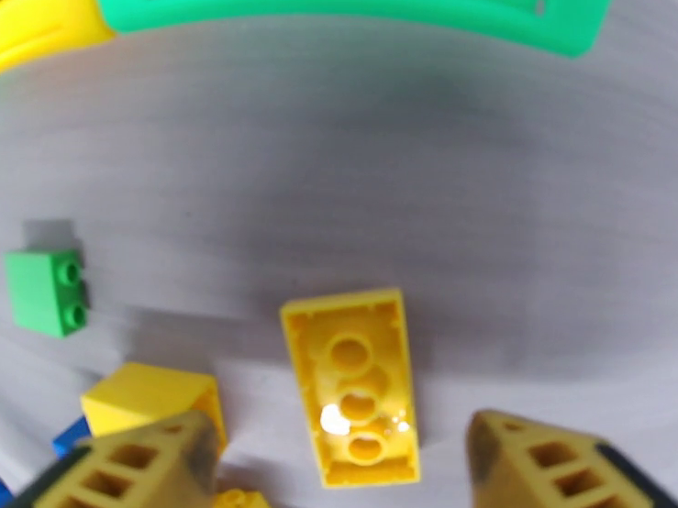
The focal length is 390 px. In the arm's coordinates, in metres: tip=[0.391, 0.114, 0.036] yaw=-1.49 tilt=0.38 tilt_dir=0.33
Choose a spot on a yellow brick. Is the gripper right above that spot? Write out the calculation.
Yellow brick: pixel (233, 505)
Where the gripper would land: (357, 419)
Offset right in the image ≈ -0.046 m
Offset up in the image ≈ -0.050 m
Image right, in the arm's axes = (cos(yaw), sin(yaw)) = (cos(-1.49), sin(-1.49)) = (0.081, -0.997)
Image up, in the arm's axes = (-sin(yaw), cos(yaw)) = (0.997, 0.081)
Move = offset right · image right + offset up · image up = -0.046 · (0.081, -0.997) + (-0.050) · (0.997, 0.081) = (-0.054, 0.042) m
Target = tip + move = (0.391, 0.114) + (-0.054, 0.042) = (0.337, 0.156) m
Distance to move = √((-0.054)² + 0.042²) = 0.068 m
Lined up (within 0.02 m)? 0.068 ≥ 0.02, so no
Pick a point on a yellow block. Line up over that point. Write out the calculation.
Yellow block: pixel (348, 340)
Where the gripper would land: (357, 419)
Offset right in the image ≈ -0.002 m
Offset up in the image ≈ 0.023 m
Image right, in the arm's axes = (cos(yaw), sin(yaw)) = (cos(-1.49), sin(-1.49)) = (0.081, -0.997)
Image up, in the arm's axes = (-sin(yaw), cos(yaw)) = (0.997, 0.081)
Move = offset right · image right + offset up · image up = -0.002 · (0.081, -0.997) + 0.023 · (0.997, 0.081) = (0.023, 0.004) m
Target = tip + move = (0.391, 0.114) + (0.023, 0.004) = (0.414, 0.118) m
Distance to move = √(0.023² + 0.004²) = 0.023 m
Lined up before moving (within 0.02 m)? 0.023 ≥ 0.02, so no
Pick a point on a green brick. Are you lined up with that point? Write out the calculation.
Green brick: pixel (45, 281)
Where the gripper would land: (357, 419)
Offset right in the image ≈ -0.113 m
Offset up in the image ≈ 0.035 m
Image right, in the arm's axes = (cos(yaw), sin(yaw)) = (cos(-1.49), sin(-1.49)) = (0.081, -0.997)
Image up, in the arm's axes = (-sin(yaw), cos(yaw)) = (0.997, 0.081)
Move = offset right · image right + offset up · image up = -0.113 · (0.081, -0.997) + 0.035 · (0.997, 0.081) = (0.026, 0.115) m
Target = tip + move = (0.391, 0.114) + (0.026, 0.115) = (0.417, 0.229) m
Distance to move = √(0.026² + 0.115²) = 0.118 m
Lined up (within 0.02 m)? 0.118 ≥ 0.02, so no
